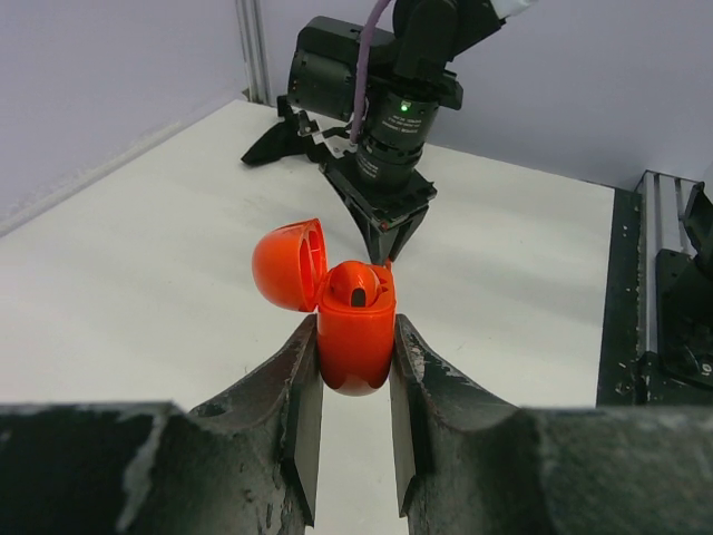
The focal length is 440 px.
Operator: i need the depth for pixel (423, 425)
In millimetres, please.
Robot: Roughly 70 mm.
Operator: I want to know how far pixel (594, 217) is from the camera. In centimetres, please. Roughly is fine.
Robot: Roughly 60 cm.
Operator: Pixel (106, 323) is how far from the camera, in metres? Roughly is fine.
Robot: Roughly 0.45 m.
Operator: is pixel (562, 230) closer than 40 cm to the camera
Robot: No.
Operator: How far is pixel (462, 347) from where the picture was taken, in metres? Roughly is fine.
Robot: Roughly 0.43 m.
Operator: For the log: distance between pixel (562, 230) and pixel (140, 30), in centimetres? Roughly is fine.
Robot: Roughly 67 cm.
